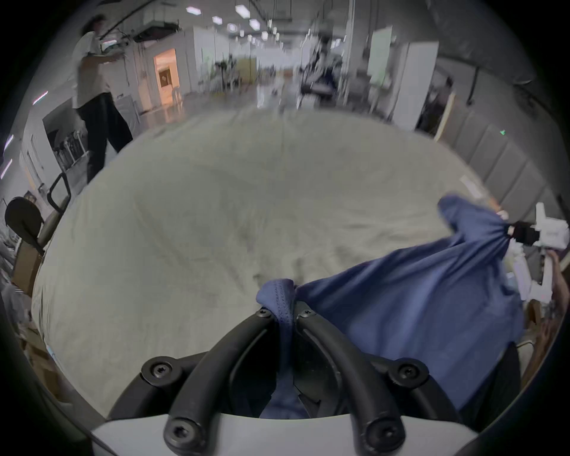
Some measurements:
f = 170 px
- pixel 427,158 camera depth: 20.1 inches
- pixel 387,333 distance from viewpoint: 5.8 inches
- which farther pixel 164,206 or pixel 181,108: pixel 181,108
- d_depth(pixel 390,129, pixel 190,227): 16.5 inches
- camera range to pixel 379,230: 10.5 inches
- Euclidean distance pixel 390,129 to pixel 190,227: 38.1 inches
- true distance pixel 181,108 to pixel 427,158: 200.1 inches
